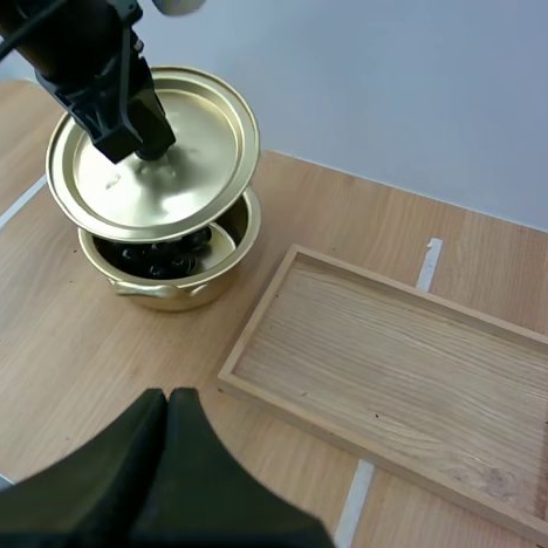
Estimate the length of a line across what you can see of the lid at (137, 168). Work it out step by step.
True size ≈ 16.8 cm
Edge pixels: (64, 209), (249, 108)
Size in the image = √((249 − 64)² + (209 − 108)²) = 211 px
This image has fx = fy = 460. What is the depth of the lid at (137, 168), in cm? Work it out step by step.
Distance from the camera = focal length × true size ÷ size in the image = 460 × 16.8 ÷ 211 = 36.6 cm
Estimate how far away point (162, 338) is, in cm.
42.2
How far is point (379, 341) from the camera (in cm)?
40.3
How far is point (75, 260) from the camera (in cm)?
48.2
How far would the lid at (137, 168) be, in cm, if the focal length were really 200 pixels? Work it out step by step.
Distance from the camera = focal length × true size ÷ size in the image = 200 × 16.8 ÷ 211 = 15.9 cm
